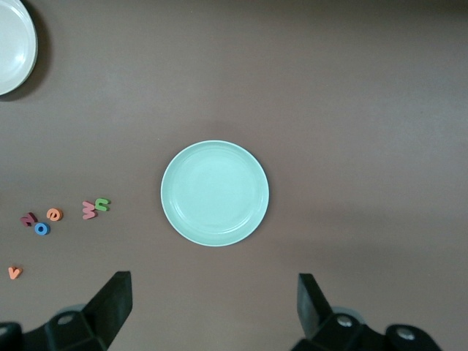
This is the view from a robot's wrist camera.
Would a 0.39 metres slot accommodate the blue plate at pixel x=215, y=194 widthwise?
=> yes
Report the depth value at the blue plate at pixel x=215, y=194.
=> 0.540 metres
